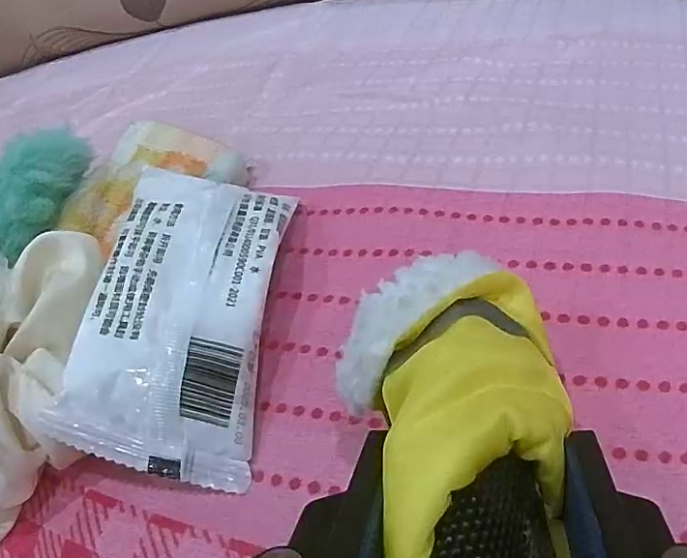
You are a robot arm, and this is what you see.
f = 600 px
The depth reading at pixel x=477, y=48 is 28.1 centimeters.
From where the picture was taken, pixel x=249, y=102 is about 30.3 centimeters away.
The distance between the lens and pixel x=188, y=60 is 37.6 centimeters.
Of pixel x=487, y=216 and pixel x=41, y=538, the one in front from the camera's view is pixel x=41, y=538.
